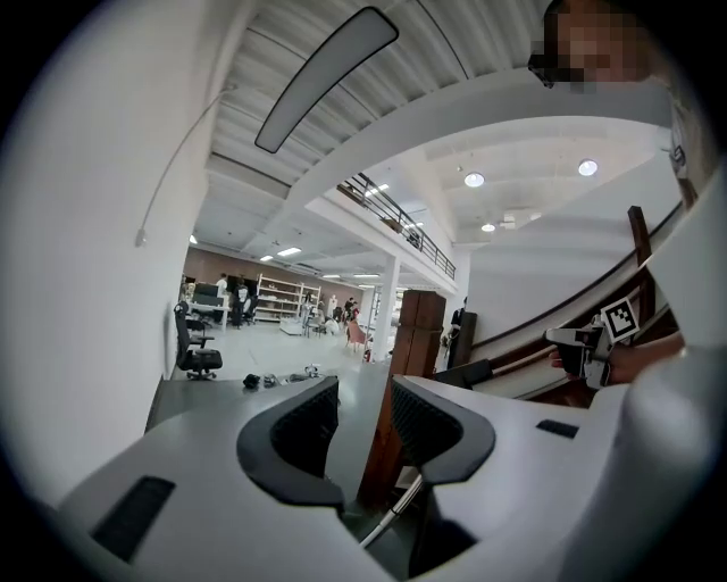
Question: In this image, which is closer: the spot at pixel (299, 346) or the spot at pixel (224, 343)?
Answer: the spot at pixel (224, 343)

Question: please estimate depth for the spot at pixel (299, 329)
Round it. Say it as you would aloud.
Answer: five hundred forty-seven centimetres

Question: Compute the norm of the vector from the spot at pixel (212, 333) to the spot at pixel (309, 173). Round it. Say it as you would aloud.
Answer: four hundred thirty-nine centimetres

Question: how far away is the spot at pixel (504, 350) from the camera in this shot
Round it. Say it as you would aloud.
Answer: one hundred forty centimetres

Question: Which lies at a shorter distance from the camera: the spot at pixel (212, 333) or the spot at pixel (309, 173)?
Answer: the spot at pixel (309, 173)

Question: Under 100 centimetres from the camera, the spot at pixel (423, 324)? Return a boolean.
Answer: true

